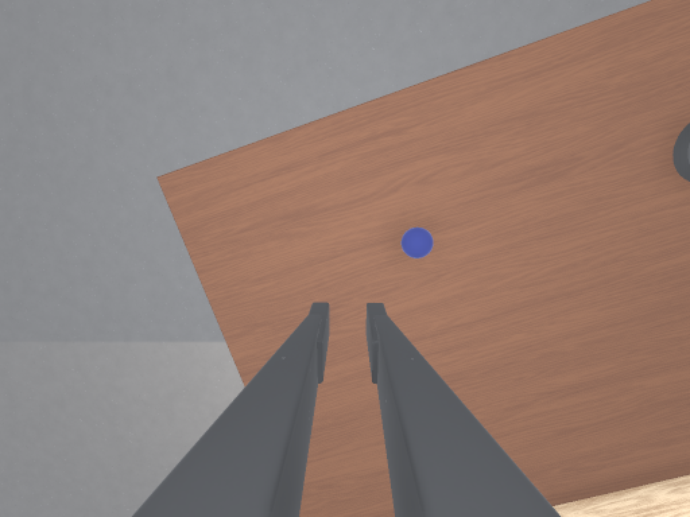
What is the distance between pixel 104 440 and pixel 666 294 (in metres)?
2.309

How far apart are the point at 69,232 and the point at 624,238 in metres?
1.951

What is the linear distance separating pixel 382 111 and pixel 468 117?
0.116 m

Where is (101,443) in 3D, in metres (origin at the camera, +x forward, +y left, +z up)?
(1.525, 1.334, -1.017)

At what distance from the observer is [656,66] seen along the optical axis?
356 mm

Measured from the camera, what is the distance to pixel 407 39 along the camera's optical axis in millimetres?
1152

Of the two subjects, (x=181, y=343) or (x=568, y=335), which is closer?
(x=568, y=335)

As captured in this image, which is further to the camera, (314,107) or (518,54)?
(314,107)

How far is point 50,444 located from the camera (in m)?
1.535

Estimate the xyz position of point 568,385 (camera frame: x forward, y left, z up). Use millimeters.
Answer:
(435, -349, -199)

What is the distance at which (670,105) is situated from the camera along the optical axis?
364 mm

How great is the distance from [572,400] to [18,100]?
2176 millimetres

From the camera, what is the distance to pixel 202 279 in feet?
1.377

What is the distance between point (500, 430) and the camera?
0.451 metres

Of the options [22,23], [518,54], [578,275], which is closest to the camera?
[518,54]

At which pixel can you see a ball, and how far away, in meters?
(417, 243), 0.360 meters

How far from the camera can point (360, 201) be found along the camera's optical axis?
39.4cm

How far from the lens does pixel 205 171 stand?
0.393 metres
